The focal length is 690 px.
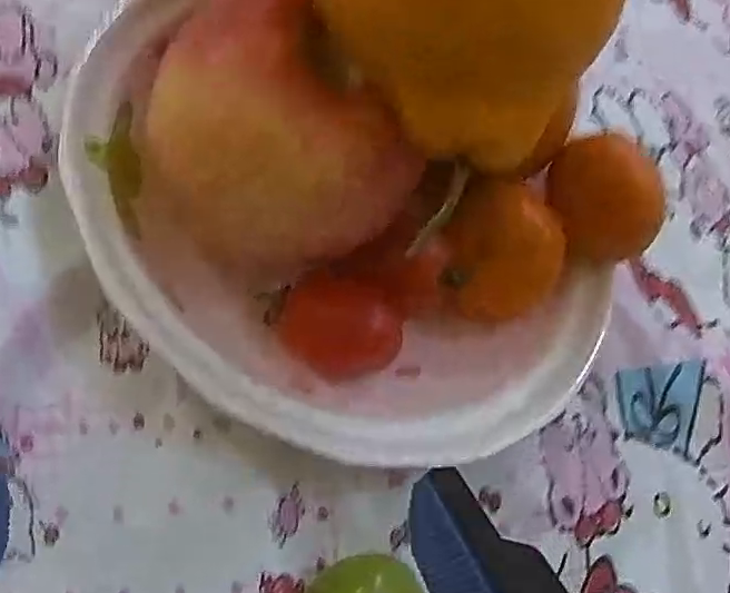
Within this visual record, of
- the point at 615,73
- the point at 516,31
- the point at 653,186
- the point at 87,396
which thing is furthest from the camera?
the point at 615,73

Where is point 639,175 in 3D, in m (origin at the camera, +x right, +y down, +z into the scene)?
(0.095, -0.040, 0.218)

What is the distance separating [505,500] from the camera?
0.223 meters

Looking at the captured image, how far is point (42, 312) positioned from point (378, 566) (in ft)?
0.384

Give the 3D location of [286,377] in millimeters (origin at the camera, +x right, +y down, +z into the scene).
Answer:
(-22, 23, 196)

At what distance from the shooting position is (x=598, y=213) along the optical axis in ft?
0.724

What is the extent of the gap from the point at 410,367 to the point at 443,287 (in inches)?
1.13

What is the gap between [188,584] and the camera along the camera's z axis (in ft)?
0.557

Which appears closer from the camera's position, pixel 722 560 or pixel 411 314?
pixel 411 314

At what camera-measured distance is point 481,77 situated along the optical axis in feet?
0.482

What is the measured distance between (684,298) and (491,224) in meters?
0.138

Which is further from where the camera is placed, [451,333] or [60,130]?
[451,333]

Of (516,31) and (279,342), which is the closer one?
(516,31)

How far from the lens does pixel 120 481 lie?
0.563 ft

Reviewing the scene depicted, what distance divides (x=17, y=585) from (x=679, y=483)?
0.248 metres

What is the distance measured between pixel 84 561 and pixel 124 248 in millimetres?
86

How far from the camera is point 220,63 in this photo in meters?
0.158

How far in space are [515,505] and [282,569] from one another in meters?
0.086

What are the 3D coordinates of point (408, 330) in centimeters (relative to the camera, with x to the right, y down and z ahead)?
(1.5, 1.1, 22.7)

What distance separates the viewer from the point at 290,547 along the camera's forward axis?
0.611 ft

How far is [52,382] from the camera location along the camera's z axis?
17.2cm

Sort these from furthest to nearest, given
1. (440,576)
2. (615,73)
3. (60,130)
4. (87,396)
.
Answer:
1. (615,73)
2. (60,130)
3. (87,396)
4. (440,576)

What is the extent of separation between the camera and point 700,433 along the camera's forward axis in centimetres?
27.0
